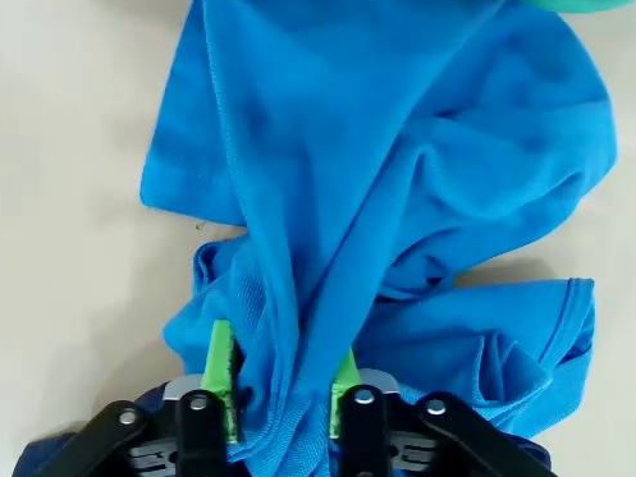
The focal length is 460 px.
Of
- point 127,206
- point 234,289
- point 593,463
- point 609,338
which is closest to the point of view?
point 234,289

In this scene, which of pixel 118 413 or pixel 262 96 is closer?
pixel 118 413

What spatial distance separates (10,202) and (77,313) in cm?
6.2

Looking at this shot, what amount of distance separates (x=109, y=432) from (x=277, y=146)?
0.10m

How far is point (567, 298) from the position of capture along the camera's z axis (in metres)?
0.18

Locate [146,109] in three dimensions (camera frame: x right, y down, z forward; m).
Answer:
(-0.073, -0.055, 0.183)

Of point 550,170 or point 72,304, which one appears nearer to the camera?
point 550,170

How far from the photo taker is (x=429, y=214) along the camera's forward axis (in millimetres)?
160

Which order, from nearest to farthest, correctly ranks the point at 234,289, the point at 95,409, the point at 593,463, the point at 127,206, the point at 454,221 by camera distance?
the point at 234,289 < the point at 454,221 < the point at 127,206 < the point at 95,409 < the point at 593,463

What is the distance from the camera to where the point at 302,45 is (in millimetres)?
151

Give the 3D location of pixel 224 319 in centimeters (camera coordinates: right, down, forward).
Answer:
(-2.9, 2.5, 14.2)

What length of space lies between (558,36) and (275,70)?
0.400 feet

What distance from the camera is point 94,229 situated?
19.2cm

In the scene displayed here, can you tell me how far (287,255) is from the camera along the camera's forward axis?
130 millimetres

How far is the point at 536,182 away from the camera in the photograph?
0.15 meters

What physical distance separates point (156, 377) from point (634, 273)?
286 mm

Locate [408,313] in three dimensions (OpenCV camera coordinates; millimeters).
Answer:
(35, 29, 173)

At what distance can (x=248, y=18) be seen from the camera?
0.492 ft

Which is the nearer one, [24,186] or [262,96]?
[262,96]

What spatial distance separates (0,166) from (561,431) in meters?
0.37

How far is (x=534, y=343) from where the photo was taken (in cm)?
17.6

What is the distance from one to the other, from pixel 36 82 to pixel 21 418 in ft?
0.59

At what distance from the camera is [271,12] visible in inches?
5.99
